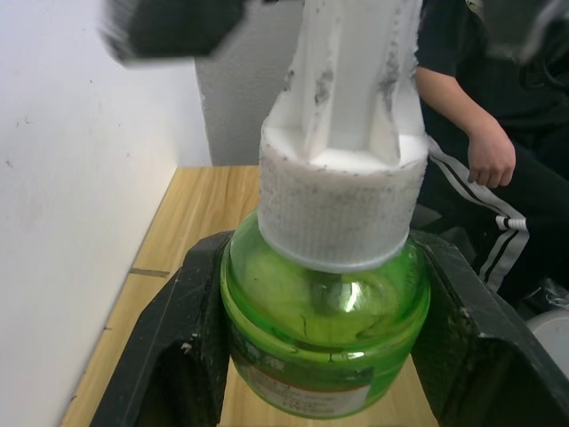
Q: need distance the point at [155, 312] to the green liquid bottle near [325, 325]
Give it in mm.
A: 31
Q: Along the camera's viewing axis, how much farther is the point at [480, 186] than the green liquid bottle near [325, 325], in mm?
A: 689
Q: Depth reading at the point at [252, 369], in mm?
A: 66
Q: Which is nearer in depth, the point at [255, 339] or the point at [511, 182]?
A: point at [255, 339]
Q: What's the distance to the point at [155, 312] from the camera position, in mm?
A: 63
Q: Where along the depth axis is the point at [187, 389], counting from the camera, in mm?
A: 58
